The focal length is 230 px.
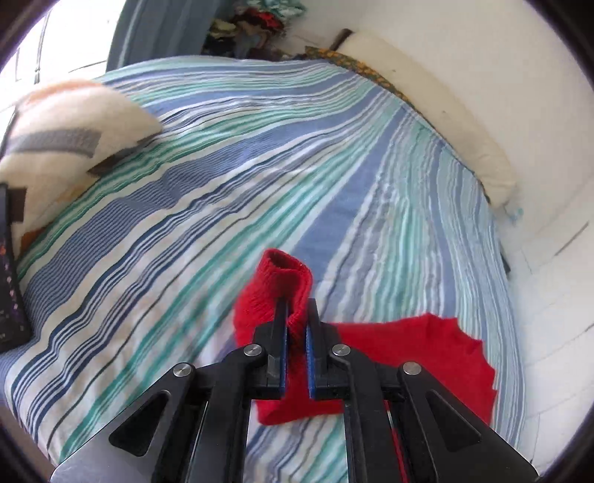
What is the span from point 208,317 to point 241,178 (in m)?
0.204

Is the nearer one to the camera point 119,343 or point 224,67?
point 119,343

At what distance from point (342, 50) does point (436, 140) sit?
0.865m

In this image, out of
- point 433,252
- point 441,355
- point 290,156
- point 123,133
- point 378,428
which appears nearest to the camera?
point 378,428

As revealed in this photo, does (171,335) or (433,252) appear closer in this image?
(171,335)

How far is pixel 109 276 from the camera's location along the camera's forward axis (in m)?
0.161

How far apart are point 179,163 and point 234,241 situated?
143 mm

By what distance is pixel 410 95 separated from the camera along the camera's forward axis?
1086 mm

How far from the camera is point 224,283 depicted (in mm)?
216

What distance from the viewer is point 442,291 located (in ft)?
1.342

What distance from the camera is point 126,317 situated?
15.2 cm

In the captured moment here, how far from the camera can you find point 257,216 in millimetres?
291

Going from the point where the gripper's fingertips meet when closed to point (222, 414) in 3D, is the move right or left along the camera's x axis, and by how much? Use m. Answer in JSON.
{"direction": "left", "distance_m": 0.018}

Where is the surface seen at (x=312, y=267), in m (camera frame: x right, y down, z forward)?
(0.025, 0.028, 0.282)

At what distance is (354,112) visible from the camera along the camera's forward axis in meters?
0.923

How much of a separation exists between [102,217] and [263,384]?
242 mm

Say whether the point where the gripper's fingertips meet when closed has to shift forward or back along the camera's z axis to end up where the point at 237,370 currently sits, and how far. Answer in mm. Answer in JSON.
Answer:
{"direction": "back", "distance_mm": 68}

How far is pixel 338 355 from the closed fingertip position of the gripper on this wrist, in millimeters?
62

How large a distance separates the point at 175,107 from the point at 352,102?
3.053 ft

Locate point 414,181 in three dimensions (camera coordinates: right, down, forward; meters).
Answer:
(0.467, -0.241, 0.768)

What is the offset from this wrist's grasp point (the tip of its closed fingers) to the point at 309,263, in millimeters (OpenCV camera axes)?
(21, -12, 152)

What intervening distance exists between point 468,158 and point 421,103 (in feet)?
1.632

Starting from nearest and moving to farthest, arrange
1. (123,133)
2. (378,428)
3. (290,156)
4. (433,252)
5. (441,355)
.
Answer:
1. (378,428)
2. (123,133)
3. (441,355)
4. (290,156)
5. (433,252)

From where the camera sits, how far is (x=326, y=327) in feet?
0.290

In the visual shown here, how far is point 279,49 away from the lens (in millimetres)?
1327

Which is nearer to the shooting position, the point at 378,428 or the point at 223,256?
the point at 378,428

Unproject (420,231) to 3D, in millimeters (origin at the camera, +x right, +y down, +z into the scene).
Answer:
(318, -33, 506)
